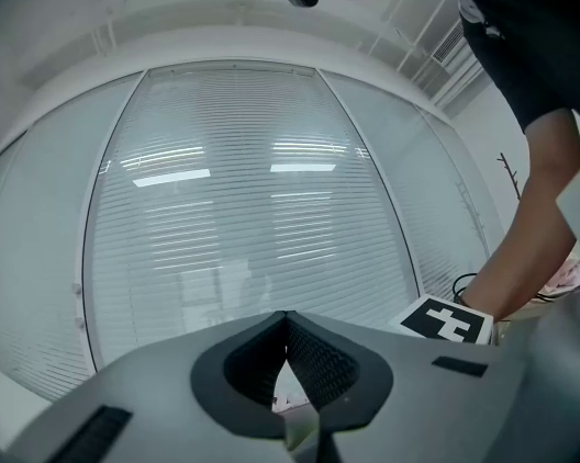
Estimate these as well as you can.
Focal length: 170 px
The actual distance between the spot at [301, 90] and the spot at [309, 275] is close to 92.2 centimetres.
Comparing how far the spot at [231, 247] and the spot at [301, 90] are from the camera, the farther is the spot at [301, 90].
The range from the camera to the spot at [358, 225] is 54.0 centimetres.
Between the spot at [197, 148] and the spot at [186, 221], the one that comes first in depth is the spot at [186, 221].
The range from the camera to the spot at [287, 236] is 47.0 centimetres.
